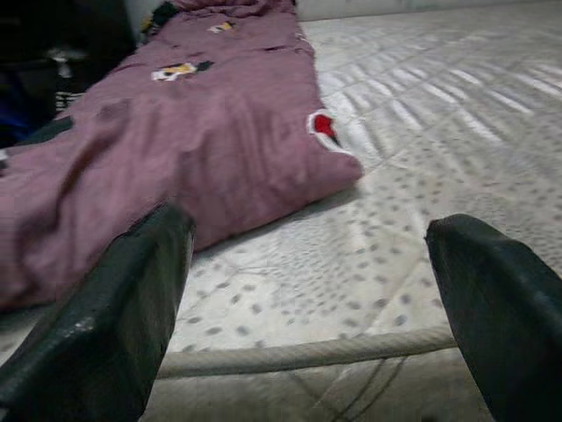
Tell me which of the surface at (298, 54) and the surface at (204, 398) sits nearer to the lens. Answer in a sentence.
The surface at (204, 398) is in front.
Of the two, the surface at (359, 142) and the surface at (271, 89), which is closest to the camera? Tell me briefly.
Should be the surface at (359, 142).
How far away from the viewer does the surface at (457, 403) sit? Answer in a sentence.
It's 8.0 inches away.
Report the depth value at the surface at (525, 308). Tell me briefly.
Roughly 2.4 inches from the viewpoint.
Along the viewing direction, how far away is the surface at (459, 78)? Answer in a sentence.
I'd estimate 23.4 inches.
